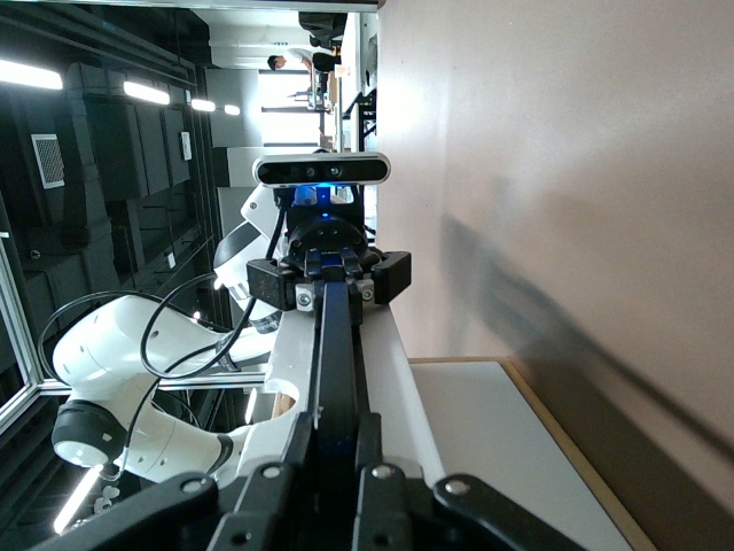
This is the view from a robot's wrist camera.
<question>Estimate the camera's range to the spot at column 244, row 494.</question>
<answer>4.3 inches</answer>
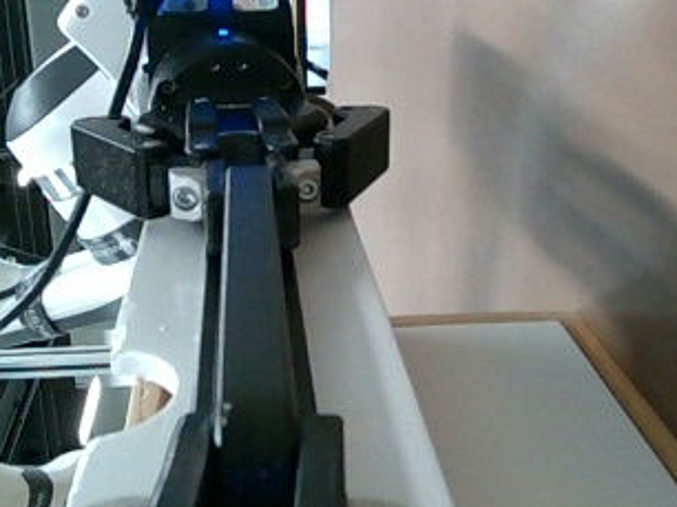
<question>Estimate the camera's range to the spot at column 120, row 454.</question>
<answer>7.1 inches</answer>
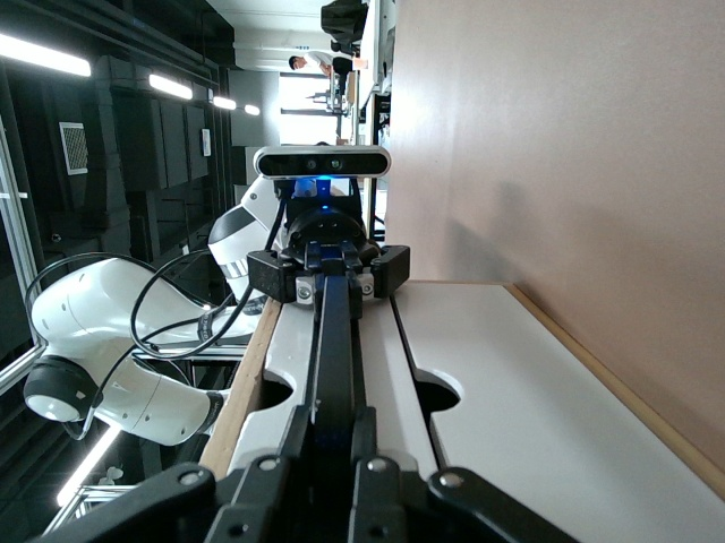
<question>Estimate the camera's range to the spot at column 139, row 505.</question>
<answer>3.9 inches</answer>
